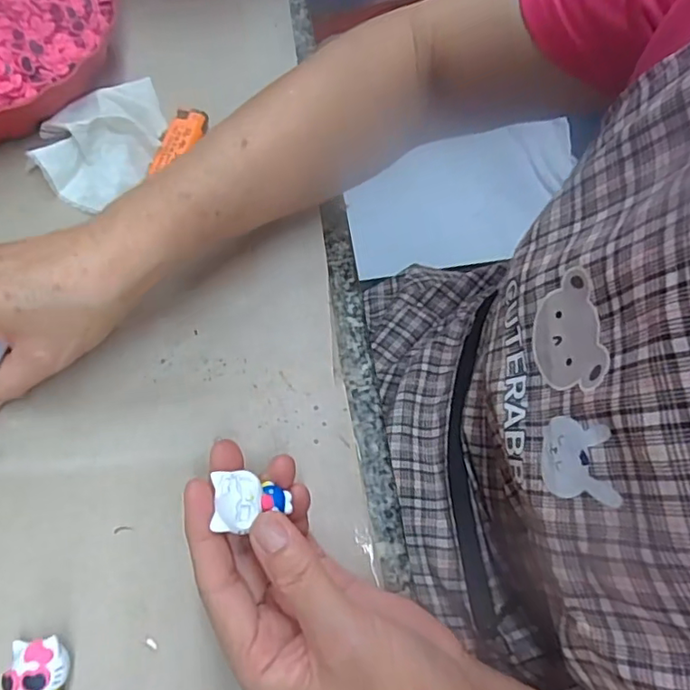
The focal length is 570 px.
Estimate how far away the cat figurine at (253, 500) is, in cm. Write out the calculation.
Endpoints: (213, 504), (293, 504)
Physical size ~ 3.4 cm
Size in pixels = 293 - 213 = 80 px
Distance from the camera = focal length * physical size / size in pixels = 570 * 3.4 / 80 = 24.2 cm
